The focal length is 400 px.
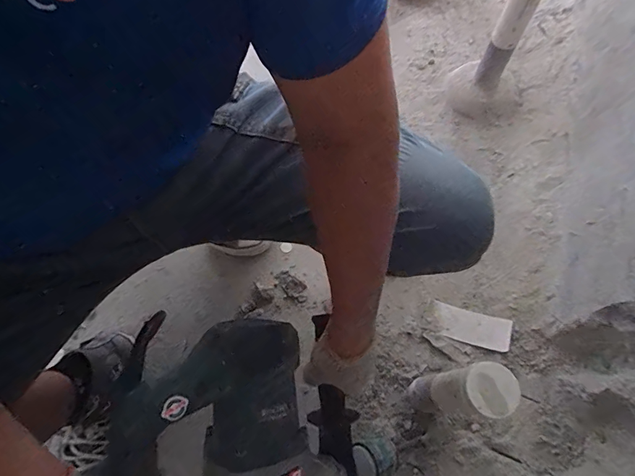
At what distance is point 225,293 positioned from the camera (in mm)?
707

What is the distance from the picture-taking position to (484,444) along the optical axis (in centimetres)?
61.5

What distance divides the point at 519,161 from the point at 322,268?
45.0cm

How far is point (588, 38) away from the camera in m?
0.800

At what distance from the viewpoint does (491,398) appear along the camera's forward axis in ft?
1.273

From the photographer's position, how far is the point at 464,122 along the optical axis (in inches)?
33.43

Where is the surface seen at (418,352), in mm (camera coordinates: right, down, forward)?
(171, 194, 671)

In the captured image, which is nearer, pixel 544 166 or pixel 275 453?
pixel 275 453

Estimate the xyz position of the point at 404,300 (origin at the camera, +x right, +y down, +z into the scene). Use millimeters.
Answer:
(156, 113, 710)

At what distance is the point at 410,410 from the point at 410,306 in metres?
0.170

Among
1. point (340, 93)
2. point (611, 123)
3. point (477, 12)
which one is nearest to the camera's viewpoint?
point (340, 93)

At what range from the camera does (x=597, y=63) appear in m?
0.733

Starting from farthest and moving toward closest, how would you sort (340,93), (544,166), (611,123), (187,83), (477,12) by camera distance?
(477,12) → (544,166) → (611,123) → (187,83) → (340,93)

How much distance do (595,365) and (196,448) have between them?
554 millimetres

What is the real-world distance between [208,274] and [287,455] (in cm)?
39.3

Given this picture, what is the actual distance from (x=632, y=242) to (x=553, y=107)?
16.46 inches

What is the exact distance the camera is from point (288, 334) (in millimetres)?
426

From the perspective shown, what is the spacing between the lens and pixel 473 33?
0.944m

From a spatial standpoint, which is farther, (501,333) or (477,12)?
(477,12)

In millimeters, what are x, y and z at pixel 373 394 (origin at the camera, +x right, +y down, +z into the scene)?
(90, 254, 640)

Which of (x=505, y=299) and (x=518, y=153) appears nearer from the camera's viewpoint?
(x=505, y=299)

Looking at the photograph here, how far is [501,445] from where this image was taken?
606mm

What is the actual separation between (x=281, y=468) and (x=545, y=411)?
0.454m
